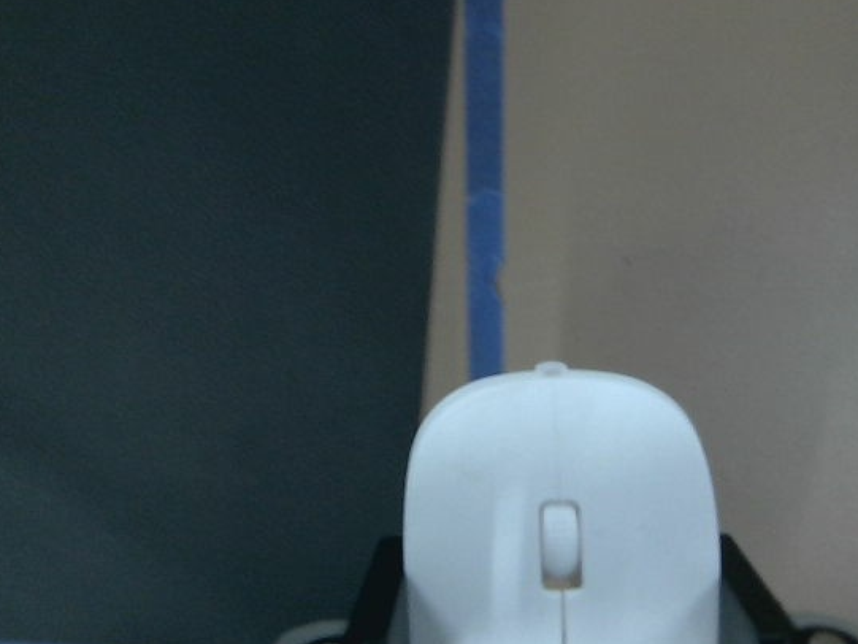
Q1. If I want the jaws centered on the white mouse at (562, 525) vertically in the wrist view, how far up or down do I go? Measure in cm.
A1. 2.1 up

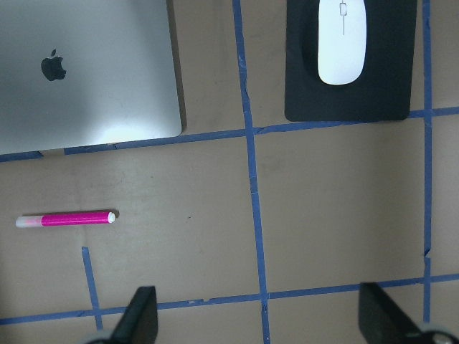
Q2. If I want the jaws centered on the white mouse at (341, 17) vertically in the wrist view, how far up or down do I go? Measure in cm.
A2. 22.3 up

